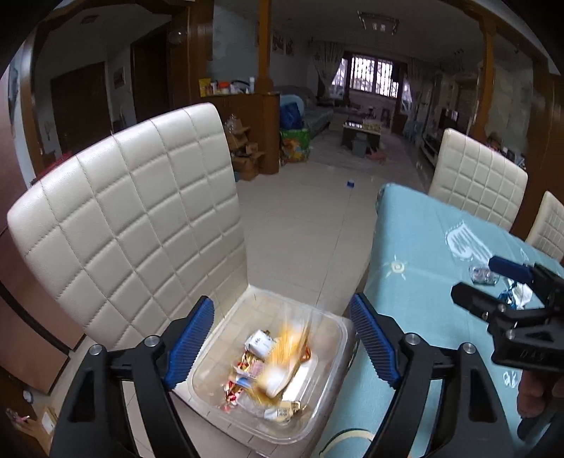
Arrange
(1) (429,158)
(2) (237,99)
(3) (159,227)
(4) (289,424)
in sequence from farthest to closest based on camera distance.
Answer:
(1) (429,158)
(2) (237,99)
(4) (289,424)
(3) (159,227)

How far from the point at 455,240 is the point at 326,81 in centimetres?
584.9

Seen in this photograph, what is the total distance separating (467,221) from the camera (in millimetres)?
416

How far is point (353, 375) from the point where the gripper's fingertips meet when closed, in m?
0.18

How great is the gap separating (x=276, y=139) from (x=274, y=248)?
49.16 inches

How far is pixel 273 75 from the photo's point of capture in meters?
3.11

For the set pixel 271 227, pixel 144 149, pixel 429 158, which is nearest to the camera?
pixel 144 149

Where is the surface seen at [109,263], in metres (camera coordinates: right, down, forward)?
(-0.233, 0.033, 0.223)

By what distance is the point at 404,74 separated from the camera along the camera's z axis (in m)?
3.54

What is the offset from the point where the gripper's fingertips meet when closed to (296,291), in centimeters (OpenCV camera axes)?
(8.0, 25.4, 103.6)

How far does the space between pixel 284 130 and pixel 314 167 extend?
0.56 metres

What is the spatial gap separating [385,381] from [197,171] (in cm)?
40.1

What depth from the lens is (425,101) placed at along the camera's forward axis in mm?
3482

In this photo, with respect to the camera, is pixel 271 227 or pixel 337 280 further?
pixel 271 227

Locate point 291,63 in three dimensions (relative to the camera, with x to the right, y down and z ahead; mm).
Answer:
(197, -3749, 3504)

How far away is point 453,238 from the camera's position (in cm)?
35.8

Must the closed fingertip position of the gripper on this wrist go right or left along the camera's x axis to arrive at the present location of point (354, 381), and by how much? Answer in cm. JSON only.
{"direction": "right", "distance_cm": 8.3}

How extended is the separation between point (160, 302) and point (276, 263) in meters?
1.01

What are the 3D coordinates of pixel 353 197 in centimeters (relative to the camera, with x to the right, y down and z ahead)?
(66.4, -39.1, 194.0)

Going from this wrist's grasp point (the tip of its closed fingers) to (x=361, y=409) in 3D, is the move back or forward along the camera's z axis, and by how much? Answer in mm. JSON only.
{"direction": "forward", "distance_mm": 30}

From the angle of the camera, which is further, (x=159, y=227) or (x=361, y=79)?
(x=361, y=79)

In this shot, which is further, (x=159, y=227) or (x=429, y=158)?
(x=429, y=158)

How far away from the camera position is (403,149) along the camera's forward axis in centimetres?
348.7

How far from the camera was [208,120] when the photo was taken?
1.036 ft

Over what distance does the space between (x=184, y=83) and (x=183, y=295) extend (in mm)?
2358

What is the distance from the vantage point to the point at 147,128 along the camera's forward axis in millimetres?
242

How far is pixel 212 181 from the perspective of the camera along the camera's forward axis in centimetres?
36.4
